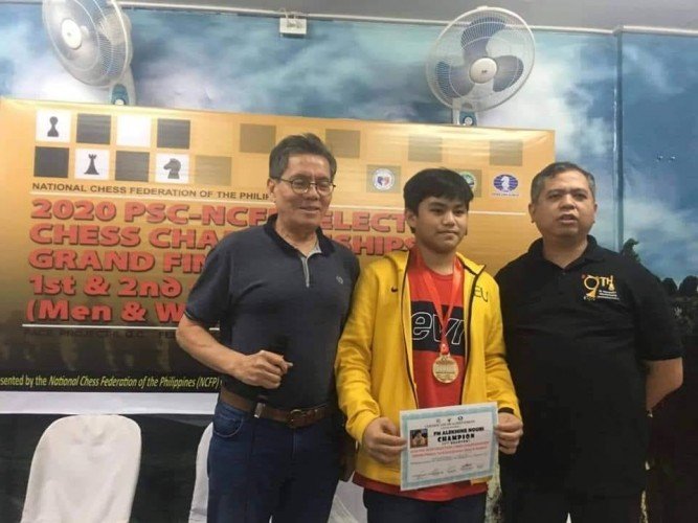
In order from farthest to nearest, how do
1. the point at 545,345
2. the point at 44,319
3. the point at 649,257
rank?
1. the point at 649,257
2. the point at 44,319
3. the point at 545,345

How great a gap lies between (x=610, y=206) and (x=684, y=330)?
32.0 inches

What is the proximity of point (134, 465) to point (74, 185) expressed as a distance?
1444mm

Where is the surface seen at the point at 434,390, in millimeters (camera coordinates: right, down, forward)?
(268, 404, 1624)

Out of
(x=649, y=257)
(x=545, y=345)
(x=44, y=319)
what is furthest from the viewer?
(x=649, y=257)

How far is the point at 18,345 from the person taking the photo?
2.63 metres

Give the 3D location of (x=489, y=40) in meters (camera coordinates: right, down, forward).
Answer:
(0.73, -1.16, 2.72)

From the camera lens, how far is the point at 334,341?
1.72 meters

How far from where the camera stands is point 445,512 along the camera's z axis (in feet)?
5.30

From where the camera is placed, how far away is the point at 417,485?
5.08 ft

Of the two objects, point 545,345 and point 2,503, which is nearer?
point 545,345

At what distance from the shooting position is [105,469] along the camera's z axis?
260 centimetres

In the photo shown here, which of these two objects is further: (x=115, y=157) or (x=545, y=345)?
(x=115, y=157)

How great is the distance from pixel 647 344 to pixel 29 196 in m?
2.85

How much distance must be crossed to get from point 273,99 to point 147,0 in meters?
0.90

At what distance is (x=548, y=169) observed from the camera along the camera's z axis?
1928 mm

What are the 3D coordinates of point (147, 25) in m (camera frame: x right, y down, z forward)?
(-1.14, -1.34, 2.95)

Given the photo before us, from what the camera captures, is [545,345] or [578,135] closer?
[545,345]

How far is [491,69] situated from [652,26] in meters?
1.24

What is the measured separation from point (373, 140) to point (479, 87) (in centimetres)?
64

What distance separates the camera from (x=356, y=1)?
9.62ft

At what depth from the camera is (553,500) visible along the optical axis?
5.87 feet

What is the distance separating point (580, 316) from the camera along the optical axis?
1.79m
